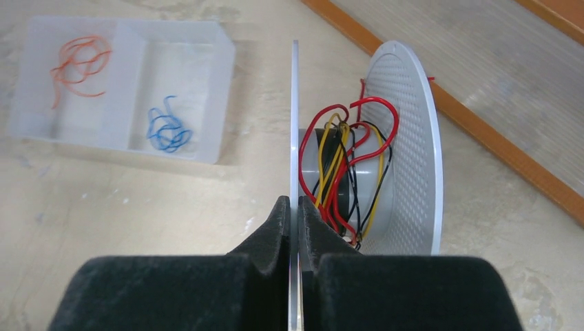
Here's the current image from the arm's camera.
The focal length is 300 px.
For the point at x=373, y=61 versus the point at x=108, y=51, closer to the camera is the point at x=373, y=61.
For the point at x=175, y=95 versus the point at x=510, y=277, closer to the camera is the point at x=510, y=277.
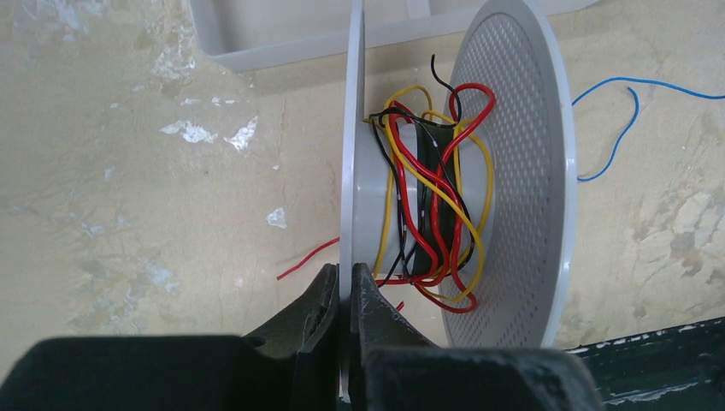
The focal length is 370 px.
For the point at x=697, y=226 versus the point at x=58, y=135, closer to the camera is the point at x=58, y=135.
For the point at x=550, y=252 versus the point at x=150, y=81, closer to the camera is the point at x=550, y=252.
